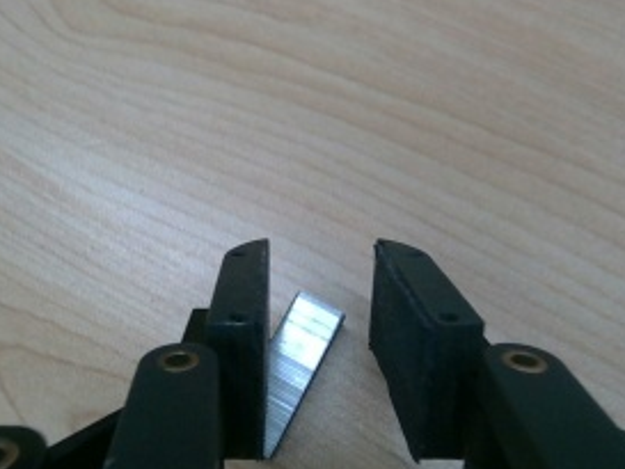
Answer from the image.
Q: How far does pixel (465, 122) lie from the point of view of this shot (cm)? Leave out the unit.
A: 14.6
Q: Check if pixel (69, 449) is closer to camera than the staple strip seen at (296, 362). (yes/no)
A: yes
Q: Report the depth value at pixel (115, 374). Report lengths in cm. Leave out the unit.
A: 11.6
Q: what is distance of pixel (408, 145) to the camera
Report lengths in cm. Leave out the unit.
A: 14.3
Q: Looking at this photo, what's the depth of pixel (170, 85) (cm)? Leave out the unit.
A: 15.2
Q: What is the true 3D distance from pixel (493, 268) to pixel (69, 449) (cm)? Leave out the unit.
A: 10.4
Q: Tell me the distance between the staple strip seen at (296, 362) and pixel (465, 122). Report lengths in cm. Leave out the unit.
A: 8.5
